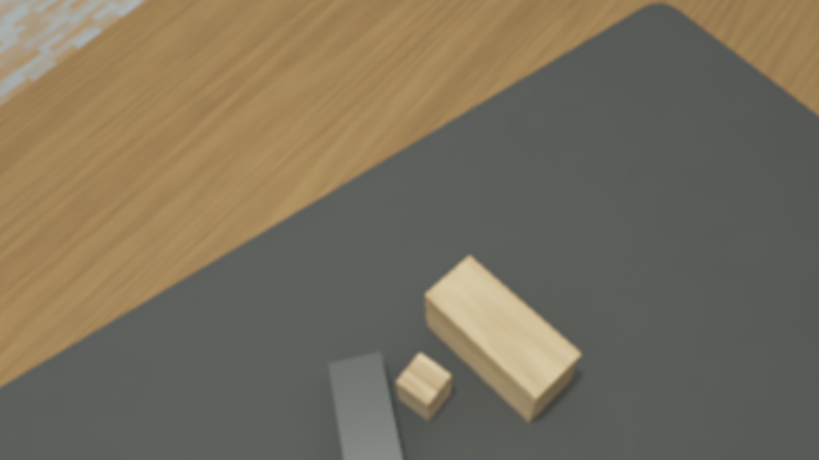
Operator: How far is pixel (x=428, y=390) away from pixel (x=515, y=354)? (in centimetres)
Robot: 4.4
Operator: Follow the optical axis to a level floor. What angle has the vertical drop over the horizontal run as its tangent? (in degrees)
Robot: 58
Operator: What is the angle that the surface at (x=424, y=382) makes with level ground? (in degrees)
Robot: 1
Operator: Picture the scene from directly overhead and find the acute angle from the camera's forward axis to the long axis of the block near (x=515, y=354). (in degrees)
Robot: 38
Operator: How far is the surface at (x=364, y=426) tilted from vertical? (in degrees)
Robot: 90
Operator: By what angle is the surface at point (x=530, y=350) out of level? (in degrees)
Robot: 0
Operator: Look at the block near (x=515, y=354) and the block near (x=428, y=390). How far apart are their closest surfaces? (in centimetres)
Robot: 1.7
